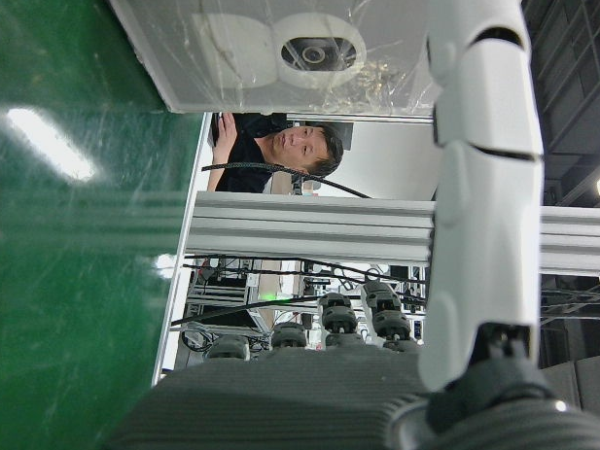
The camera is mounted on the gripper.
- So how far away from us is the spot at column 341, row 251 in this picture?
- 44.6 centimetres
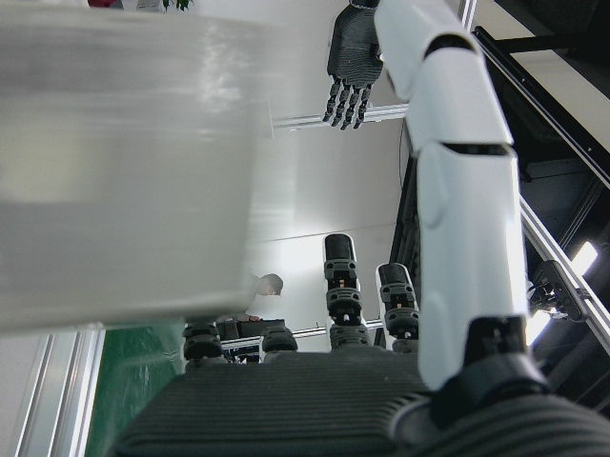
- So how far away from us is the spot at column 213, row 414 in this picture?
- 9.9 centimetres
